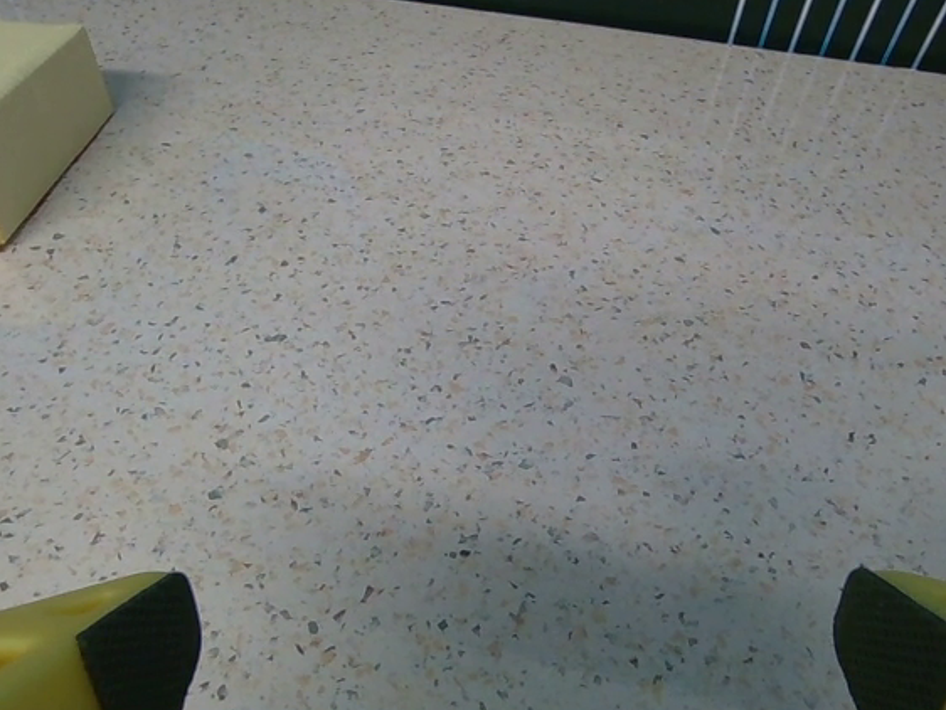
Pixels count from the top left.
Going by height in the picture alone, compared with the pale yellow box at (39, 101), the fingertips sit lower.
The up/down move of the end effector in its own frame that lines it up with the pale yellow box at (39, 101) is 5 cm up.
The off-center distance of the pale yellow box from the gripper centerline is 19 cm left.
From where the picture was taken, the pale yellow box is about 26 cm away.
